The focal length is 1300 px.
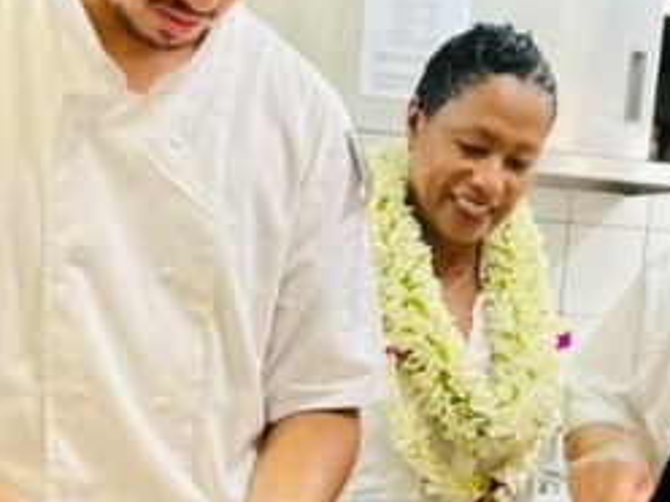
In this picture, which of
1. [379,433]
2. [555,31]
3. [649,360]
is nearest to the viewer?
[649,360]

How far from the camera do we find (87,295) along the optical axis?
3.90ft

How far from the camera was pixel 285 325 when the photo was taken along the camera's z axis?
1.31 meters

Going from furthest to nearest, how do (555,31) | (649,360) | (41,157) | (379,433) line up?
(555,31) > (379,433) > (649,360) > (41,157)

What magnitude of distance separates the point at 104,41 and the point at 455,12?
1.50m

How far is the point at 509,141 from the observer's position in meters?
1.92

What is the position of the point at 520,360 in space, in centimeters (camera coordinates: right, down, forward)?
(28, 16, 192)

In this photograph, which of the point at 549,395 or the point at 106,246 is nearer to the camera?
the point at 106,246

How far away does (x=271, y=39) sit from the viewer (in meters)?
1.33

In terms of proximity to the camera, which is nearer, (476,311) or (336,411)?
(336,411)

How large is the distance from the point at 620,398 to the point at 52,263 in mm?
753

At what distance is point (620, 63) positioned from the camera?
8.85 feet

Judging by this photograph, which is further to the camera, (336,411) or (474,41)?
(474,41)

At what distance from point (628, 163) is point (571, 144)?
13 centimetres

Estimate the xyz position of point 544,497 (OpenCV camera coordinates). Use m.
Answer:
(0.46, 0.54, 2.79)

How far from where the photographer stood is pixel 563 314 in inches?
119

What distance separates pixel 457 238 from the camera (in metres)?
1.96

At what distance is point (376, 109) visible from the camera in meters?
2.58

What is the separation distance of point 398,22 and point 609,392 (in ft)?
3.91

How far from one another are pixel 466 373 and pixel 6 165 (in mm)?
842

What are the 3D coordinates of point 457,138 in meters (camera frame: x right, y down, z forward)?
(0.18, -0.17, 1.93)

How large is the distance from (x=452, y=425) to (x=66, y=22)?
2.85 feet

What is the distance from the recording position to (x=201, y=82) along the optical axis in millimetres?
1250
